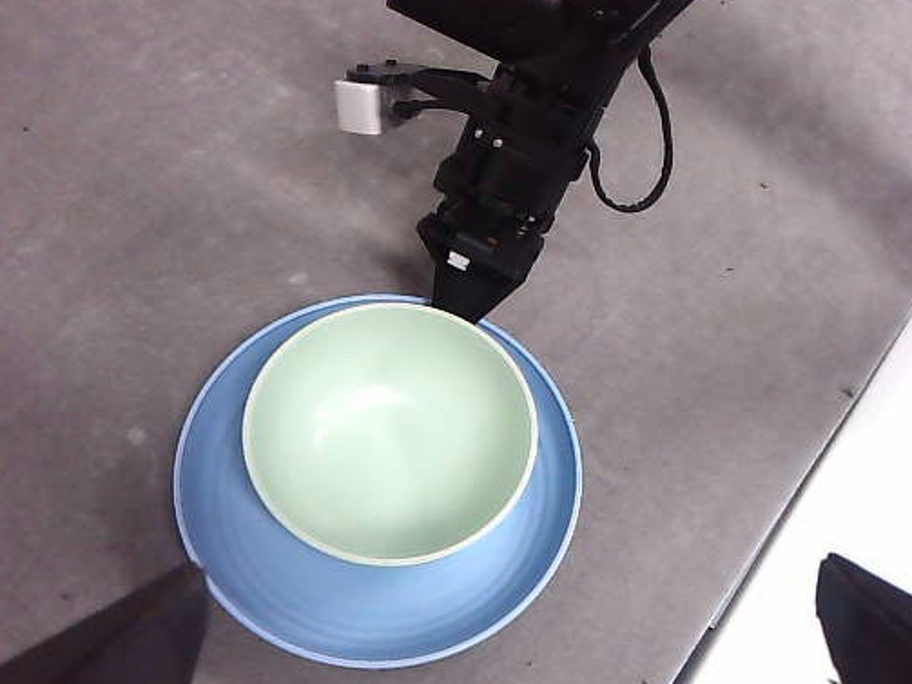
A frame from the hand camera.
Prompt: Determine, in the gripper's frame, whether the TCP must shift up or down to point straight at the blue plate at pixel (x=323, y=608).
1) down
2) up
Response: 1) down

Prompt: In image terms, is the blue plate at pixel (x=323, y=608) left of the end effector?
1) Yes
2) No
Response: 1) Yes

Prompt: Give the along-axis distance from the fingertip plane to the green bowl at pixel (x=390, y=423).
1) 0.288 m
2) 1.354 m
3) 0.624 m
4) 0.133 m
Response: 1) 0.288 m

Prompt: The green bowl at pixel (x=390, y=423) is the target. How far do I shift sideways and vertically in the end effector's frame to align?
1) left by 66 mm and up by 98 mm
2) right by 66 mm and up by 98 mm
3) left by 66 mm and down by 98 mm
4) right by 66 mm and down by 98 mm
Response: 3) left by 66 mm and down by 98 mm

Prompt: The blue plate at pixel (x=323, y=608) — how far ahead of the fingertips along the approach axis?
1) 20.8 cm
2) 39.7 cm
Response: 1) 20.8 cm

